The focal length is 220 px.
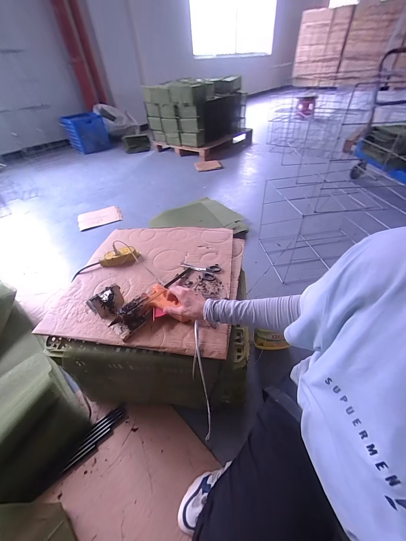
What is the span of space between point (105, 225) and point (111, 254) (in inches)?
39.55

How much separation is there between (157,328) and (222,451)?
1.428 ft

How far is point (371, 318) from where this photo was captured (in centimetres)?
20.6

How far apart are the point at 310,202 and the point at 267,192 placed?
0.780 feet

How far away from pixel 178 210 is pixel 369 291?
1501 mm

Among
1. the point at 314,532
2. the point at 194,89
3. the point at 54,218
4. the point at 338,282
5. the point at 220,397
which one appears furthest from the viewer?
the point at 194,89

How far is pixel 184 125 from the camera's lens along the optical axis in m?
2.47

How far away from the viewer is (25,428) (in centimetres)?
65.7

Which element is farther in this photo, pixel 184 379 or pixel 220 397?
pixel 220 397

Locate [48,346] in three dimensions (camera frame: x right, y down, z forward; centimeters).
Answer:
(-43.6, 21.6, 61.2)

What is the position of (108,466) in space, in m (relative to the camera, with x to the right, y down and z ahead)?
(-0.285, 0.594, 0.657)

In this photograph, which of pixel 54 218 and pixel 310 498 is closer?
pixel 310 498

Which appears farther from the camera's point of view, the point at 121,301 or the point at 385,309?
the point at 121,301

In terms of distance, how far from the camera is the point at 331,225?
4.550ft

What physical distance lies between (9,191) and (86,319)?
2.32 m

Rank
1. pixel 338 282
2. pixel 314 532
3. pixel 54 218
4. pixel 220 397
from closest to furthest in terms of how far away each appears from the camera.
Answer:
pixel 338 282 < pixel 314 532 < pixel 220 397 < pixel 54 218

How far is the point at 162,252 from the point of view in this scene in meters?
0.84

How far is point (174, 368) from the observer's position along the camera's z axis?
1.999 ft

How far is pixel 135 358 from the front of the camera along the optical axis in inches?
23.24

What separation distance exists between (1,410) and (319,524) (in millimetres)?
946

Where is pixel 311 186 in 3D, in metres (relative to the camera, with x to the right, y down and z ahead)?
(0.528, -0.407, 1.051)

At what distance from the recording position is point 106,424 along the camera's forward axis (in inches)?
28.73

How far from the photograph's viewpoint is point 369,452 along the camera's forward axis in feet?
0.70
